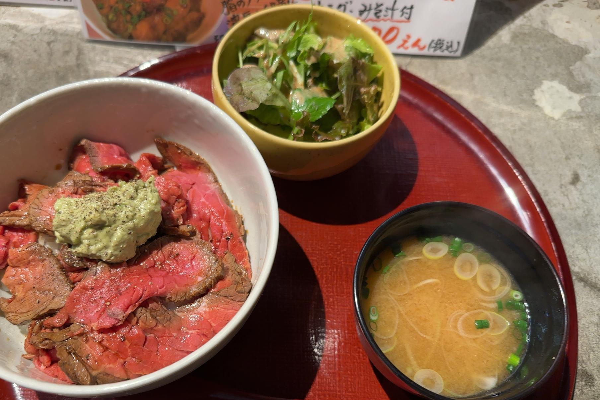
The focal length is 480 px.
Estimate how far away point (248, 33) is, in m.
0.318
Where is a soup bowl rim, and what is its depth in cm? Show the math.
Location: (403, 375)
Edge pixels: (367, 238), (544, 381)
Apparent size = √((544 - 367)² + (381 - 238)²) = 228 px
Real size ≈ 11.2 cm
Distance from the camera = focal length × real size / apparent size = 480 × 11.2 / 228 = 23.6 cm
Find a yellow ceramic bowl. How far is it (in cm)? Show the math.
Location: (298, 150)
Edge pixels: (261, 11), (346, 168)
Apparent size = √((346 - 261)² + (168 - 11)²) = 179 px
Real size ≈ 10.9 cm
Distance from the camera = focal length × real size / apparent size = 480 × 10.9 / 179 = 29.2 cm
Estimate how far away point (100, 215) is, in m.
0.232
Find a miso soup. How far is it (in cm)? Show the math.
Location: (445, 314)
Edge pixels: (375, 258), (522, 372)
Apparent size = √((522 - 375)² + (372 - 258)²) = 186 px
Real size ≈ 10.6 cm
Distance from the camera = focal length × real size / apparent size = 480 × 10.6 / 186 = 27.4 cm
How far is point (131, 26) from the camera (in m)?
0.382
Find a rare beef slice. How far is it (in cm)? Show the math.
Location: (141, 281)
Edge pixels: (48, 321), (214, 255)
Apparent size = √((214 - 48)² + (321 - 255)²) = 179 px
Real size ≈ 9.4 cm
Distance from the camera = focal length × real size / apparent size = 480 × 9.4 / 179 = 25.2 cm
